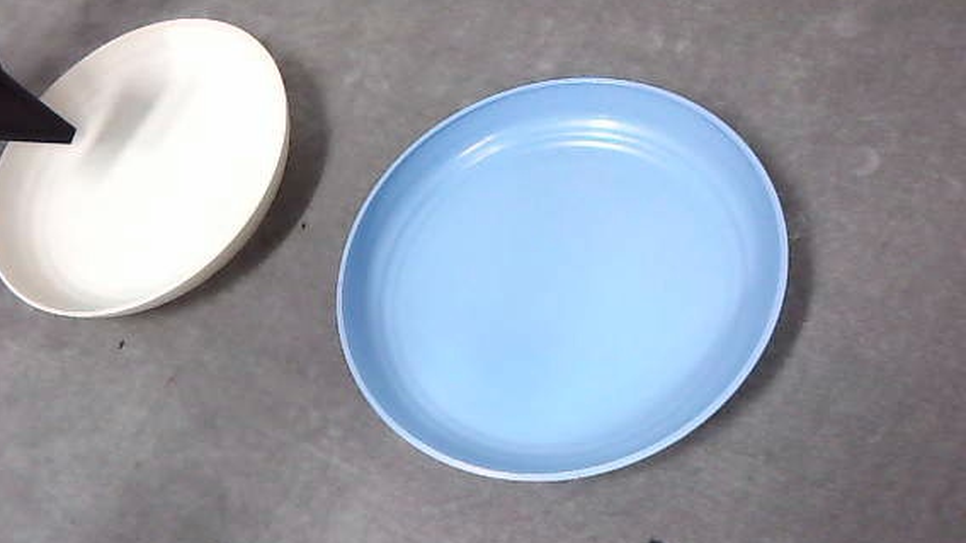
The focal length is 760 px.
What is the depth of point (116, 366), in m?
0.427
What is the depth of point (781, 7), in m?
0.381
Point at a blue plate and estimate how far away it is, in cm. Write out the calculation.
Position in the image: (563, 276)
Edge pixels: (339, 279), (784, 279)
Size in the image = 784 − 339 = 445 px
Actual size ≈ 19.5 cm
Depth = focal length × actual size / size in the image = 760 × 19.5 / 445 = 33.3 cm
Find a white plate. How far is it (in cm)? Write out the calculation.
Position in the image: (113, 222)
Edge pixels: (18, 295), (263, 50)
Size in the image = √((263 − 18)² + (295 − 50)²) = 346 px
Actual size ≈ 19.5 cm
Depth = focal length × actual size / size in the image = 760 × 19.5 / 346 = 42.8 cm
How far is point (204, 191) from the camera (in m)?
0.441
